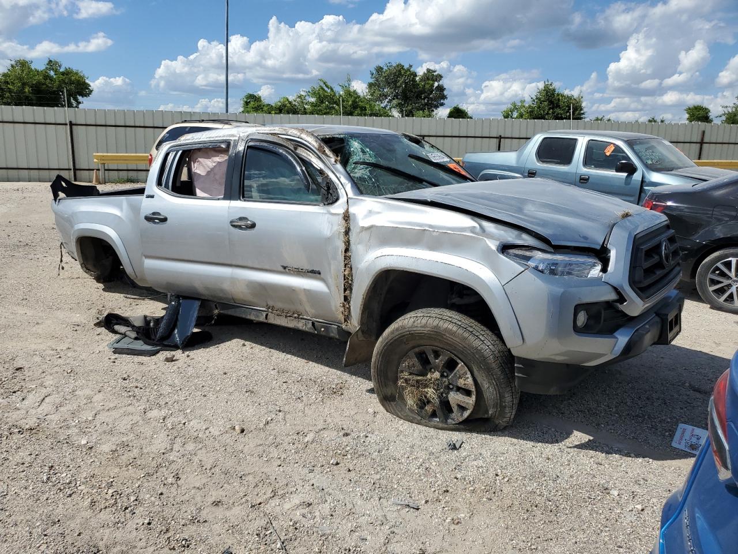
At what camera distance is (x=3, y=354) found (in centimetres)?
480

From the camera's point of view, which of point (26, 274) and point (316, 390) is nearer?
point (316, 390)

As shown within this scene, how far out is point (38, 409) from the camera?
3936 mm

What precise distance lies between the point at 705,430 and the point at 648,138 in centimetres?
657

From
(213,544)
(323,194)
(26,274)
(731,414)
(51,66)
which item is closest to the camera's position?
(731,414)

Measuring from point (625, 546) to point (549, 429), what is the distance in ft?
3.54

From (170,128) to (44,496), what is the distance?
9.63 meters

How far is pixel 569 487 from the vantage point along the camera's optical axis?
307cm

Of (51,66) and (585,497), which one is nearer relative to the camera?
(585,497)

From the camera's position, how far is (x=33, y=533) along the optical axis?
275 cm

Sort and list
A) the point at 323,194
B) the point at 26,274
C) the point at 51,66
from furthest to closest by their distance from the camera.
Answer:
the point at 51,66 > the point at 26,274 > the point at 323,194

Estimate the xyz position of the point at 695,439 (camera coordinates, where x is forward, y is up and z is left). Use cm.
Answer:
(354, -94, -189)

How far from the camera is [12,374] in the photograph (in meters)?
4.43

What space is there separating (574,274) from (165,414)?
2.63 meters

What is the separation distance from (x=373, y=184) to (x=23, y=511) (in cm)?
268

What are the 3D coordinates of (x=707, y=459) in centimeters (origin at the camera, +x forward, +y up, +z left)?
(165, -49, -91)

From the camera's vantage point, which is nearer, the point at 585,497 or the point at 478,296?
the point at 585,497

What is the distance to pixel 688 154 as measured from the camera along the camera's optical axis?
808 inches

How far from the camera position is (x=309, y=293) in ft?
13.5

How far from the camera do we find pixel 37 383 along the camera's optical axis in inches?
170

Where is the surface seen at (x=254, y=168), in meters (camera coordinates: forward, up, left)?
(4.43, 0.78, 0.83)

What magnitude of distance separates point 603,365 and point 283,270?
2127mm

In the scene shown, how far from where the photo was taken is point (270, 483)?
10.3 feet
